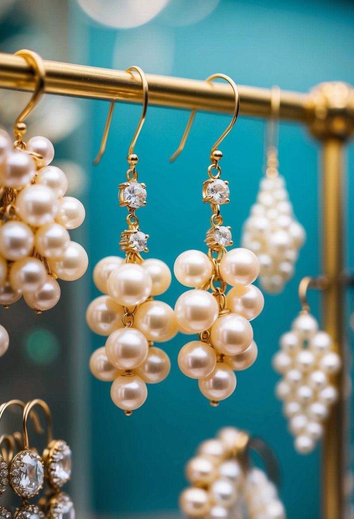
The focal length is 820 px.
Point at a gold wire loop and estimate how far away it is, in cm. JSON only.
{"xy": [140, 121], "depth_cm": 15.9}
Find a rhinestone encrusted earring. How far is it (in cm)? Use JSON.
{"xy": [130, 300], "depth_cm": 14.5}
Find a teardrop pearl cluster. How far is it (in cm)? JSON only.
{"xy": [306, 380], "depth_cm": 20.5}
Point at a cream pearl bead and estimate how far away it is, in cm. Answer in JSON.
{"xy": [127, 348], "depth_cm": 14.5}
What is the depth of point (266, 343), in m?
0.263
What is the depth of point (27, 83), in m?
0.151
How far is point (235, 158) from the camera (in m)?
0.256
